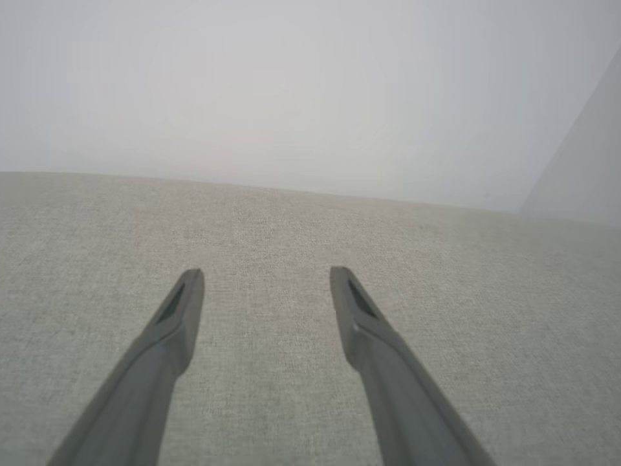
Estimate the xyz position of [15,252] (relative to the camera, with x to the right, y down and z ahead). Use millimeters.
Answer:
(-243, 17, 231)

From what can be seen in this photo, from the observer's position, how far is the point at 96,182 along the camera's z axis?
13.87 inches

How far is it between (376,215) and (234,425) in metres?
0.283

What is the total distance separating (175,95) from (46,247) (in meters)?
0.338

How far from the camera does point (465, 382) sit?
21.9cm

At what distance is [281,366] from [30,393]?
0.139 metres

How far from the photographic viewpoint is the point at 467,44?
543 mm

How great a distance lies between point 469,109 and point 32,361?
0.710 m

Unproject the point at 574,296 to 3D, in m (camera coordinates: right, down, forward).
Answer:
(0.249, 0.060, 0.325)

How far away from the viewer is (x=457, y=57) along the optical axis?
0.554m

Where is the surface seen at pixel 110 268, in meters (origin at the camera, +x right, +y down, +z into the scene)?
(-0.158, 0.028, 0.236)

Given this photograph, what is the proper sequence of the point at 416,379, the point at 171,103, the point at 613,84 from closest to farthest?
the point at 416,379
the point at 171,103
the point at 613,84

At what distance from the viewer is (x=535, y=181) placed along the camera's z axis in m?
0.742

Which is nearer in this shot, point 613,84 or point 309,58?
point 309,58

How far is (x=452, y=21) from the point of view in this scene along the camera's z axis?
0.516m

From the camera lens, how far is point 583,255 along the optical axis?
0.410 meters

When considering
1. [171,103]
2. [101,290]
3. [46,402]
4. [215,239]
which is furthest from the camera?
[171,103]

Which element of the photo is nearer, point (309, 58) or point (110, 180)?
point (110, 180)

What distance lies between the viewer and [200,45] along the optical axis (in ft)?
1.491

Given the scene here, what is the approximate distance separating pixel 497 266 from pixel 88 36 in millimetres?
606

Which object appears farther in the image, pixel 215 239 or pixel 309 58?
pixel 309 58

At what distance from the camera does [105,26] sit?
0.410 m

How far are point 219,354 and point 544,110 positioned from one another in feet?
2.460
